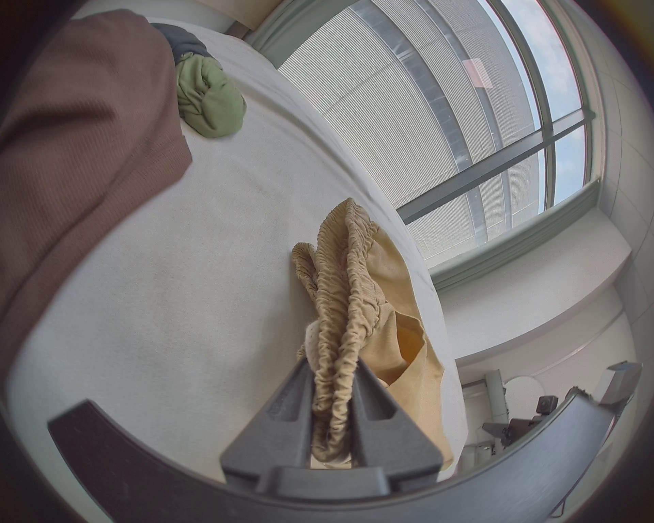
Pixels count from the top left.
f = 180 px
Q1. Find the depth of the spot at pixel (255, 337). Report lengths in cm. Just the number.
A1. 11

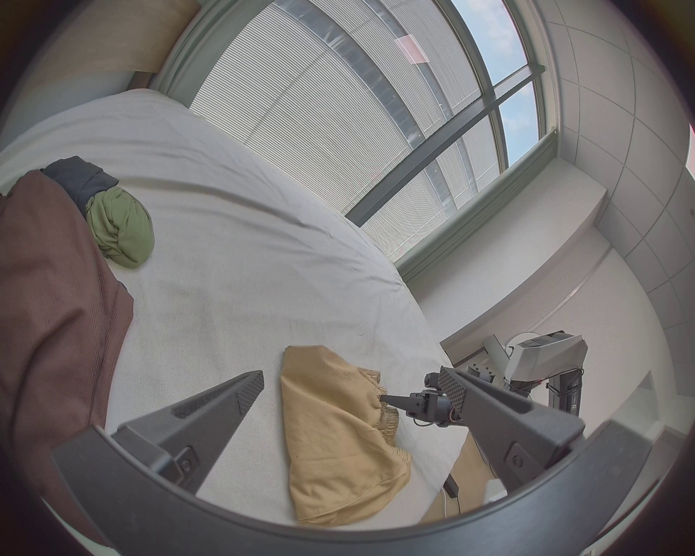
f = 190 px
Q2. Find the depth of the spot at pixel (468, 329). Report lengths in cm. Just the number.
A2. 182

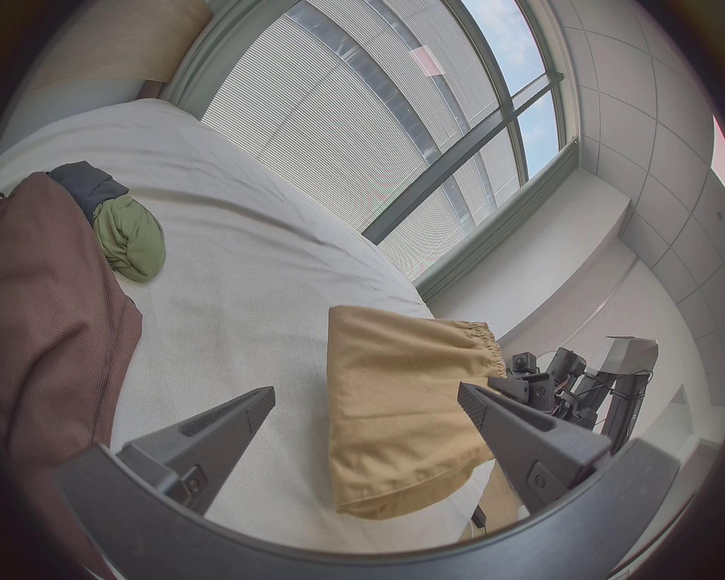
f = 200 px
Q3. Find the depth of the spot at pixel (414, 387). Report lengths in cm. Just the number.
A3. 19

